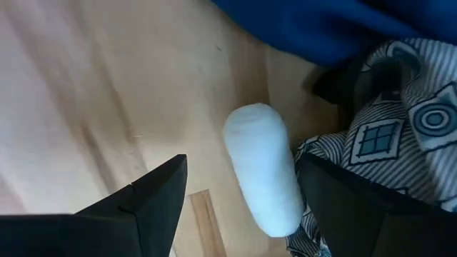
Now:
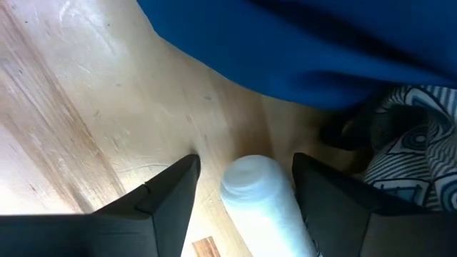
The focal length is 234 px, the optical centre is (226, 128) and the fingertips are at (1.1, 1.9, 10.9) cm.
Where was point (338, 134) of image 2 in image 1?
[330, 86]
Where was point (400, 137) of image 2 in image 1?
[379, 94]
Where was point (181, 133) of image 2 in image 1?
[191, 81]
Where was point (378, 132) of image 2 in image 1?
[360, 94]
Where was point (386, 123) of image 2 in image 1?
[368, 83]
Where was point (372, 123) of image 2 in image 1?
[357, 82]
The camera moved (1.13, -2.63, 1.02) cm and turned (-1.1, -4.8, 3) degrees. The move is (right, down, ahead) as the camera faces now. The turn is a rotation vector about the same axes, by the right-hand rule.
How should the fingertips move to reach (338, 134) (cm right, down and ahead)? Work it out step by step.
Same point in image 1: (330, 86)
Lens distortion: small
Without the rotation = (330, 86) rotated by (1.1, 4.8, -3) degrees = (352, 73)
Parallax in y = 73 - 134 = -61 px
Pixels from centre = 73 - 128 = -55 px
Depth = (focal length · move down - pixels from centre · move ahead) / parallax = (234 · (-2.63) - (-55) · 1.02) / (-61) = (-615.42 - (-56.1)) / (-61) = -559.32 / (-61) = 9.2 cm
Right of the camera = (x - centre x) · depth / focal length = (338 - 226) · 9.2 / 234 = 4.4 cm
Down from the camera = (y - centre y) · depth / focal length = (134 - 128) · 9.2 / 234 = 0.2 cm
Offset = (right, down, depth) - fingertips = (4.4, 0.2, 9.2) - (1.1, 1.9, 10.9) = (3.3, -1.7, -1.7) cm
Between the fingers? no
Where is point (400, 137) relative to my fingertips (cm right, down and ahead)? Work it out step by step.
Same point in image 1: (379, 94)
Lens distortion: small
Without the rotation = (379, 94) rotated by (1.1, 4.8, -3) degrees = (407, 78)
Parallax in y = 78 - 137 = -59 px
Pixels from centre = 78 - 128 = -50 px
Depth = (focal length · move down - pixels from centre · move ahead) / parallax = (234 · (-2.63) - (-50) · 1.02) / (-59) = (-615.42 - (-51)) / (-59) = -564.42 / (-59) = 9.6 cm
Right of the camera ≈ 7.3 cm
Down from the camera ≈ 0.4 cm
Offset = (right, down, depth) - fingertips = (7.3, 0.4, 9.6) - (1.1, 1.9, 10.9) = (6.2, -1.5, -1.3) cm
Between the fingers? no
